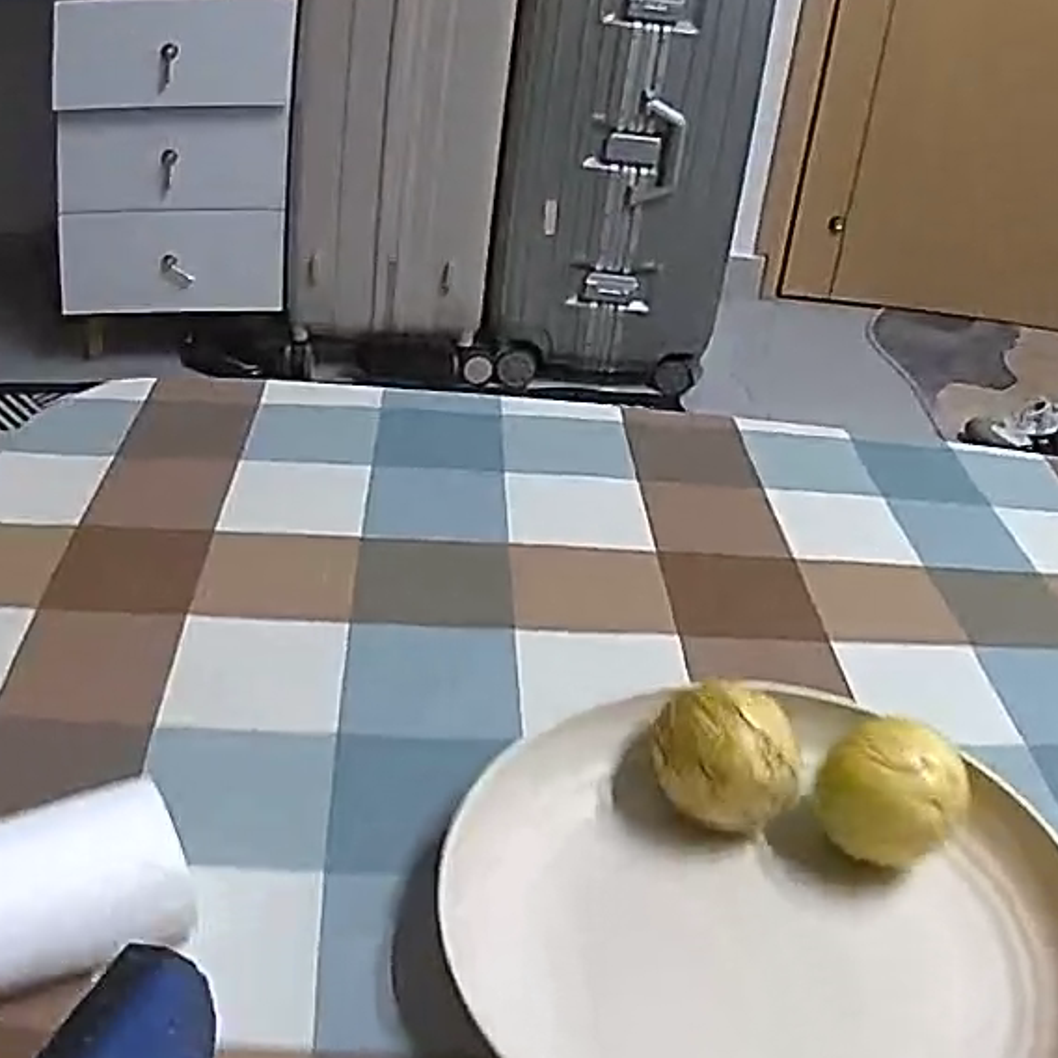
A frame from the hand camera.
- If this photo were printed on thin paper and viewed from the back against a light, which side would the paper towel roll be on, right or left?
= right
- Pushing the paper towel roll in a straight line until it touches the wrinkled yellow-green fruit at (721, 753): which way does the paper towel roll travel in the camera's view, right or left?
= right
